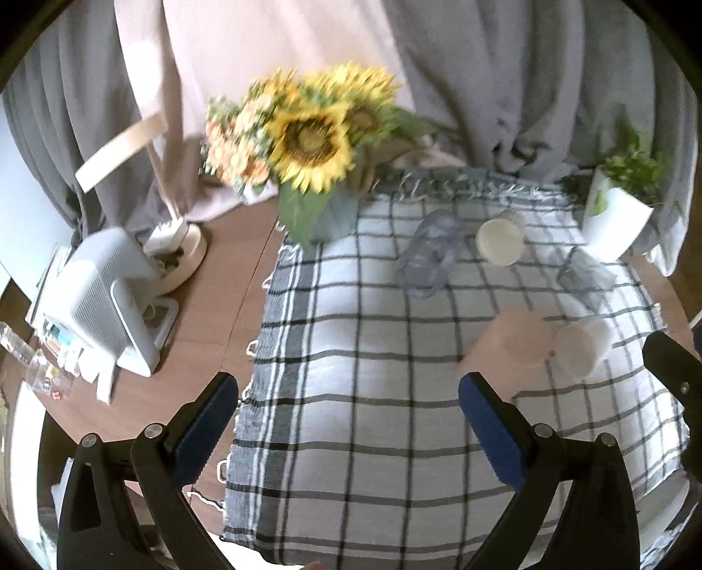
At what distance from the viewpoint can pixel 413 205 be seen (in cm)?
47.2

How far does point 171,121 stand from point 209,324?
44.9 cm

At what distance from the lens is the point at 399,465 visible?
0.740ft

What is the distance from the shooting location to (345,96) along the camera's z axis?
0.235 m

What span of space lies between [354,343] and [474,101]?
443 mm

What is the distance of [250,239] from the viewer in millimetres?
477

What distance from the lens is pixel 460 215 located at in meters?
0.442

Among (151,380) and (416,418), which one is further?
(151,380)

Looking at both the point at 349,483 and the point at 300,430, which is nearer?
the point at 349,483

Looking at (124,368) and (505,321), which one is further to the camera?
(124,368)

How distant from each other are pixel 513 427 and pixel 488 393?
0.022m

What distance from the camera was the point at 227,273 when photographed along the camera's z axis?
428mm

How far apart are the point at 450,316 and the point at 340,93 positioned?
0.976ft

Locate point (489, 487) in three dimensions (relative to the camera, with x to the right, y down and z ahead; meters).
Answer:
(0.142, 0.190, 0.193)

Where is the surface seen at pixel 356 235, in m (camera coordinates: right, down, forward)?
(0.013, -0.102, 0.435)

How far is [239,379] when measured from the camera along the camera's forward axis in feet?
1.007

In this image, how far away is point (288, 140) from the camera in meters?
0.236
